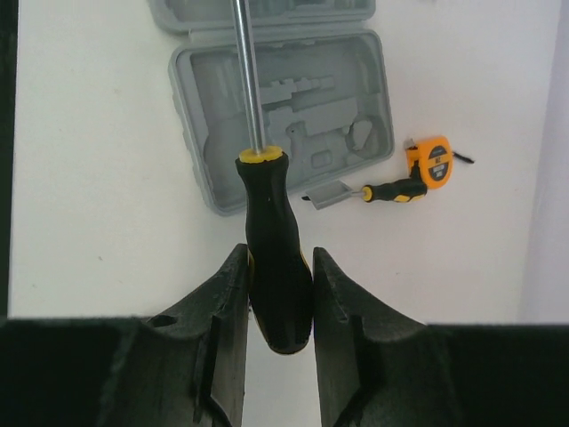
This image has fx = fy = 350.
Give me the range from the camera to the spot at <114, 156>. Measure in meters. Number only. 0.231
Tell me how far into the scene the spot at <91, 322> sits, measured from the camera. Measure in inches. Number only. 1.3
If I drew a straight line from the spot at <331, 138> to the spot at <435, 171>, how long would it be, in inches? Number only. 5.9
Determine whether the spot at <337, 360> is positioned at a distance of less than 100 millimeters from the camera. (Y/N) Y
